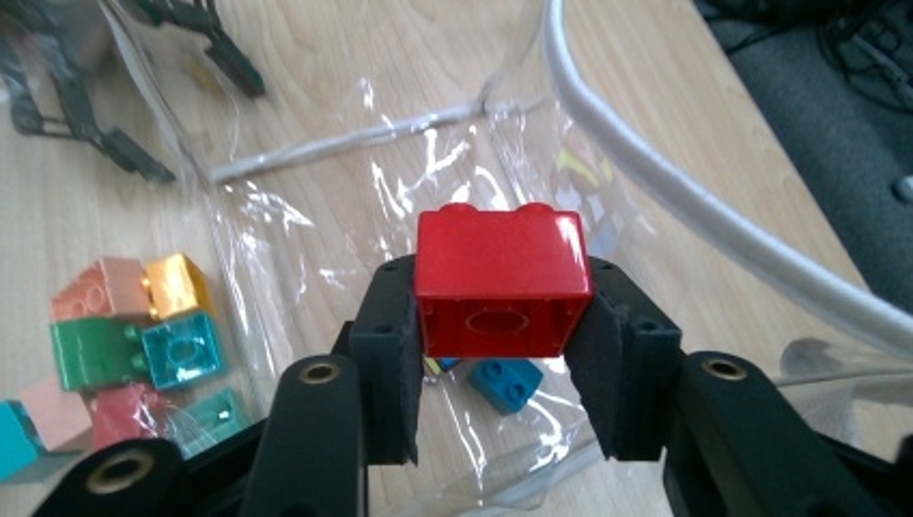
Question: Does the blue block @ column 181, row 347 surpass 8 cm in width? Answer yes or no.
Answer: no

